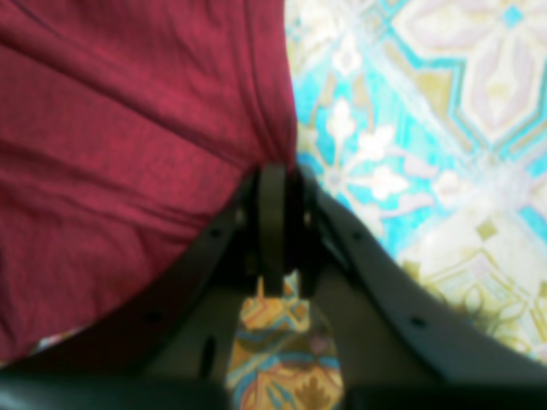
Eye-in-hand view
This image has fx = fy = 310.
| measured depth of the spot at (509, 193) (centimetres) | 12.2 |
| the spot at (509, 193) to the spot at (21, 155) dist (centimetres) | 22.4 |
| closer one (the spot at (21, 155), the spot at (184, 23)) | spot at (184, 23) |
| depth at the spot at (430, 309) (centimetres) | 6.0 |
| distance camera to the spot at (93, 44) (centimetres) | 14.5 |
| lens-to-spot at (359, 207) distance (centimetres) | 13.7 |
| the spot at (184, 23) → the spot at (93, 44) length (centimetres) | 4.5 |
